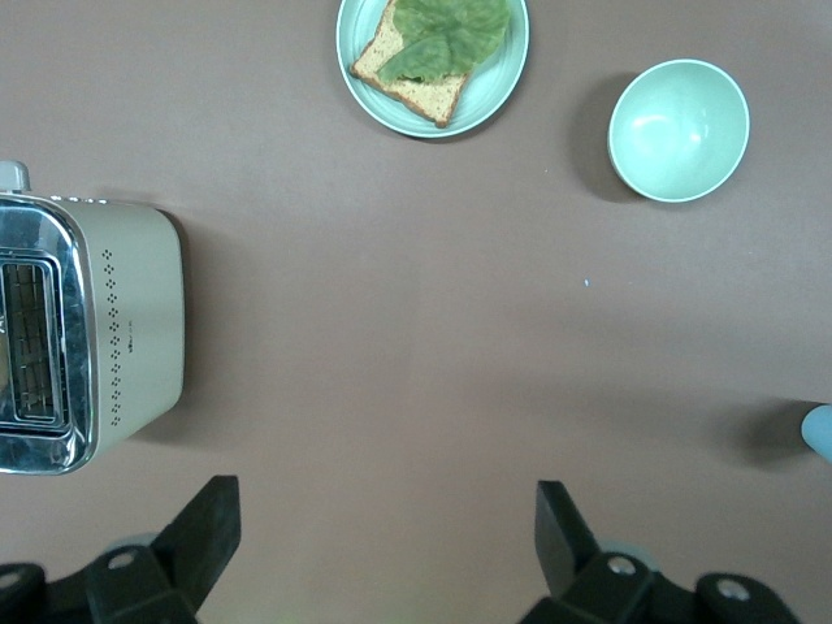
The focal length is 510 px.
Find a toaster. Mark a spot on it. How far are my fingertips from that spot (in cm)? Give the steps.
Where the fingertips would meet: at (388, 508), depth ~ 16.4 cm
Toaster: at (91, 267), depth ~ 42.8 cm
Forward = object depth - fingertip depth = 42.8 - 16.4 = 26.4 cm
Right of the fingertips ~ -27.1 cm
Down from the fingertips ~ -10.5 cm
Total distance = sqrt(forward**2 + right**2 + down**2) = sqrt(26.4**2 + (-27.1)**2 + (-10.5)**2) = 39.3 cm
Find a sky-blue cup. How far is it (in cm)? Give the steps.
Position in the image: (680, 124)
Opposite edges: (631, 83), (726, 178)
Size in pixels = sqrt((726 - 631)**2 + (178 - 83)**2) = 134 px
True size ~ 13.5 cm
Depth = focal length * true size / size in pixels = 510 * 13.5 / 134 = 51.4 cm
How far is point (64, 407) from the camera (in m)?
0.443
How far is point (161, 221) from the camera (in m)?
0.554
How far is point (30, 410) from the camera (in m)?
0.455
